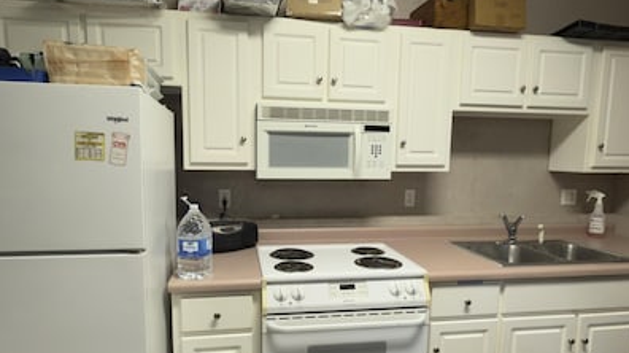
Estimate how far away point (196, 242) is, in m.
1.81
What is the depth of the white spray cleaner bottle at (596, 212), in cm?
270.9
